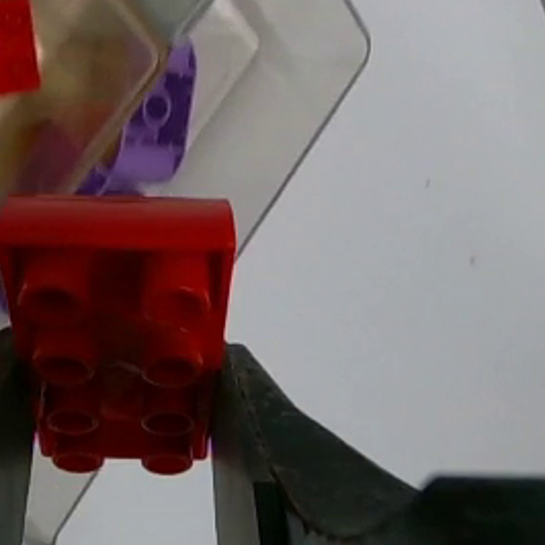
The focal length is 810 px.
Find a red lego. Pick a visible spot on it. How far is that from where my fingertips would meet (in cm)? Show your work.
Where the fingertips would meet: at (123, 353), depth ≈ 14.9 cm
Red lego: at (117, 281), depth ≈ 11.5 cm
Ahead = object depth - fingertip depth = 11.5 - 14.9 = -3.4 cm
Right of the fingertips ≈ 0.1 cm
Down from the fingertips ≈ -1.4 cm
Distance = √(ahead² + right² + down²) = √((-3.4)² + 0.1² + (-1.4)²) = 3.7 cm
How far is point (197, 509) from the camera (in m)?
0.41
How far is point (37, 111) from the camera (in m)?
0.28
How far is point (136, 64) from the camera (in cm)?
25.2
